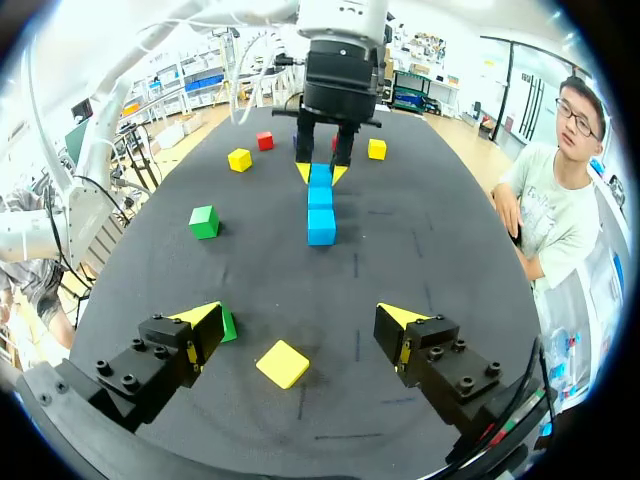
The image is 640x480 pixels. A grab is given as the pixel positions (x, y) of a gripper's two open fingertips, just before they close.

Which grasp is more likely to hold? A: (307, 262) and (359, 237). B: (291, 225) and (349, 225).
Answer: B

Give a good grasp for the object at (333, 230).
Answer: [[300, 232], [342, 231]]

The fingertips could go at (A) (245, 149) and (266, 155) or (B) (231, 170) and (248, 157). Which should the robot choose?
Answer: B

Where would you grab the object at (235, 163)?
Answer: [[225, 172], [251, 155]]

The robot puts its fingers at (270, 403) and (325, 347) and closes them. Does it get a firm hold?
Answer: Yes

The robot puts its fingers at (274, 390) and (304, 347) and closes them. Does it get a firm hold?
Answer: Yes

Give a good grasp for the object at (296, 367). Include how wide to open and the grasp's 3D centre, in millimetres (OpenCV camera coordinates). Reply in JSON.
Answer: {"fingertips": [[263, 348], [311, 385]], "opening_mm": 53, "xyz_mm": [-17, 114, 153]}

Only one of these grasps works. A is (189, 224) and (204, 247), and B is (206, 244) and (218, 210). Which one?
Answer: B

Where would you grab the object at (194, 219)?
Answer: [[186, 230], [230, 222]]

